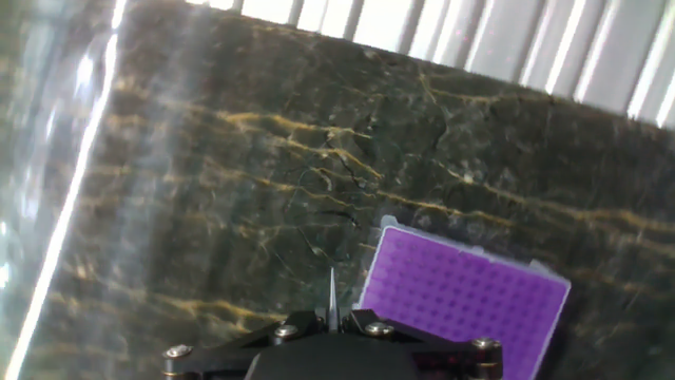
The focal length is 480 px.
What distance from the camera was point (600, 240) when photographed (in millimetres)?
341

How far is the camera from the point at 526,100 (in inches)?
13.05

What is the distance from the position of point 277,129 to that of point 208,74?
0.06m

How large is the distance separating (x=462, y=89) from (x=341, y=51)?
0.290ft

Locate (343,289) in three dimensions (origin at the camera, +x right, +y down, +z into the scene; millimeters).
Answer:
(2, 77, 354)

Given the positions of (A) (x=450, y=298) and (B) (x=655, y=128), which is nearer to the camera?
(A) (x=450, y=298)

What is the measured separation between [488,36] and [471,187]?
10.4cm

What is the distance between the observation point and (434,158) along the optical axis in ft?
1.11

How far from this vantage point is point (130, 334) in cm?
36.5

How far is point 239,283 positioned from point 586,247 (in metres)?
0.25

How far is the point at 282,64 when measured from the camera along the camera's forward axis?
1.099 feet

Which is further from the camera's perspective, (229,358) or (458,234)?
(458,234)

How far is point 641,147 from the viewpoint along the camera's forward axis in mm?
332

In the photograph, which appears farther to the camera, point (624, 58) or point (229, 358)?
point (624, 58)

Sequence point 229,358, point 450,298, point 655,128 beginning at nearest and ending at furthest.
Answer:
1. point 229,358
2. point 450,298
3. point 655,128

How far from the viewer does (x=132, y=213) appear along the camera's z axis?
1.159ft

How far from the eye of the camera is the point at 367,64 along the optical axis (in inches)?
13.10

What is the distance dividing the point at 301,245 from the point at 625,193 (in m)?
0.23

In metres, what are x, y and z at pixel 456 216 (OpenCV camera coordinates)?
(0.083, 0.023, 0.343)

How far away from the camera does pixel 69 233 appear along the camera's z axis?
14.06 inches

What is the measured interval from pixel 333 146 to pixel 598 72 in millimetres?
188

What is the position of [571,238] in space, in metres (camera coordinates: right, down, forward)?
(0.164, 0.037, 0.342)

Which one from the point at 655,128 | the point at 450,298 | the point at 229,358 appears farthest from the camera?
the point at 655,128
